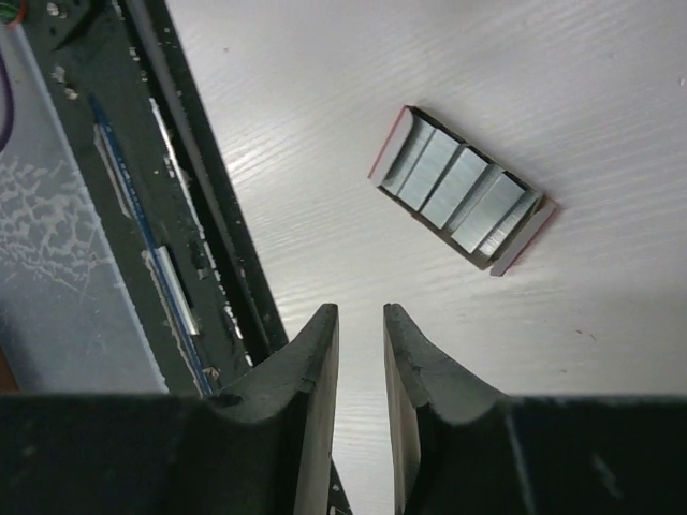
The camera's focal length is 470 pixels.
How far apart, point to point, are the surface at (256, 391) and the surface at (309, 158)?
0.184 m
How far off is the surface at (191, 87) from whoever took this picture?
0.290 m
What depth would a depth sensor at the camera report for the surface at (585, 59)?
0.163 m
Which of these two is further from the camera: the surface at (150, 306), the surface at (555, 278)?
the surface at (150, 306)
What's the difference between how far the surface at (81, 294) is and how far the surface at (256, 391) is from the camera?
0.355 m
